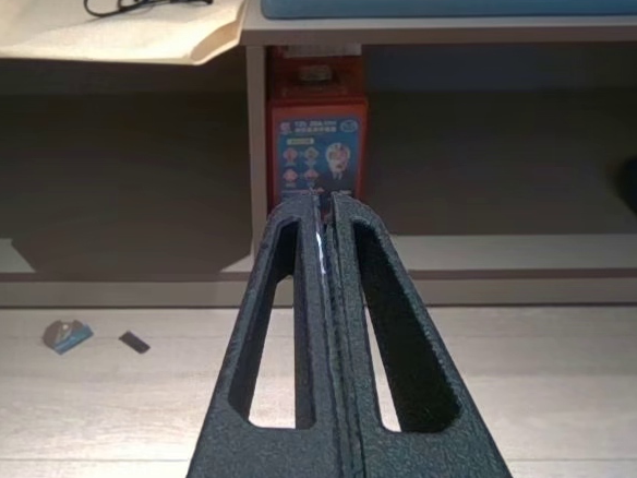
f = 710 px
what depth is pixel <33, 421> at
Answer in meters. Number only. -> 0.865
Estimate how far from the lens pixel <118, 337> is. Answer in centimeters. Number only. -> 97.8
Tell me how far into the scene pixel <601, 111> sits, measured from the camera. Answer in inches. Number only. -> 52.0
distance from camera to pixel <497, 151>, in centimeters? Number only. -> 121.9
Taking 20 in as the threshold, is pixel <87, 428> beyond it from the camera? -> yes
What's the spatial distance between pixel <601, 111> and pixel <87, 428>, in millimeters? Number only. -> 1031
